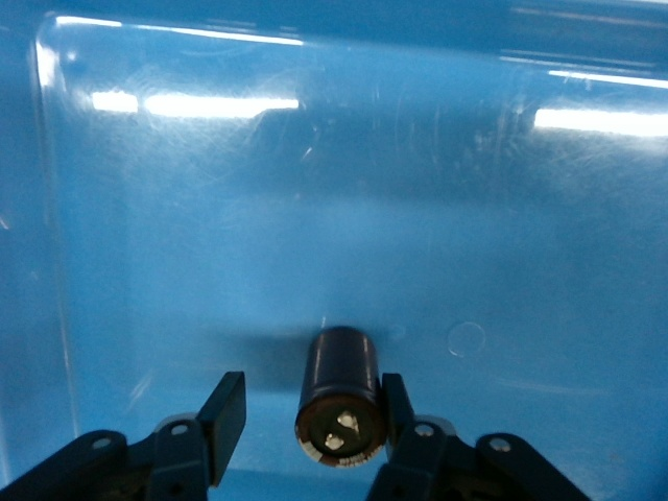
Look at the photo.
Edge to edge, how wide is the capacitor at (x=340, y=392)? 1.1 inches
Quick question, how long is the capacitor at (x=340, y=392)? 2.1 inches
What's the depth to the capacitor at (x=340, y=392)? 5.1 inches
